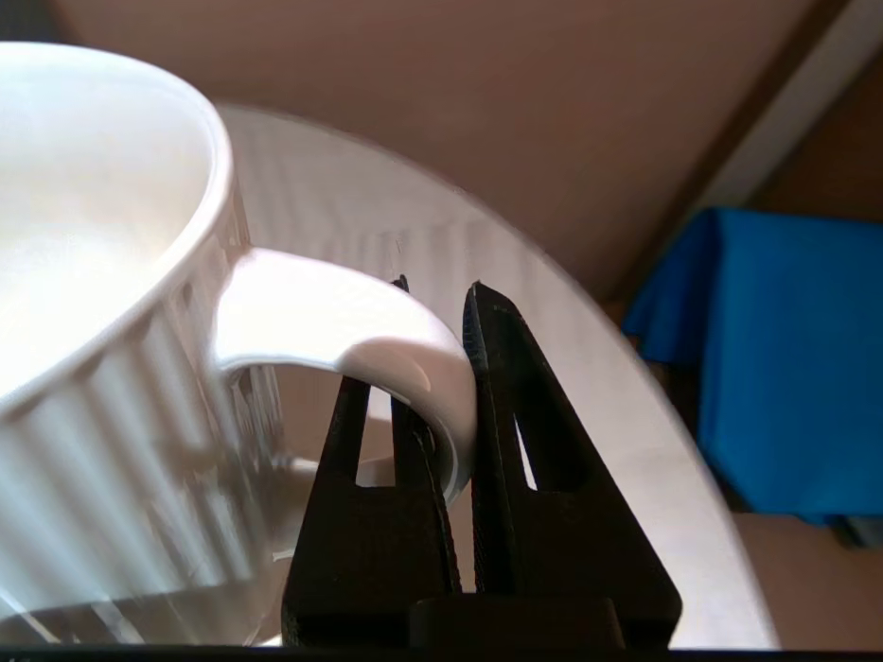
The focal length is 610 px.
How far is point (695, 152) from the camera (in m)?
0.530
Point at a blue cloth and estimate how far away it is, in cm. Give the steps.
Pixel: (847, 358)
Edge pixels: (808, 521), (818, 218)
Apparent size = sqrt((818 - 808)^2 + (521 - 218)^2) = 303 px
True size ≈ 25.2 cm
Depth = focal length * true size / apparent size = 610 * 25.2 / 303 = 50.7 cm
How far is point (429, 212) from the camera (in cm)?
32.3
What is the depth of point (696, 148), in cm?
52.3
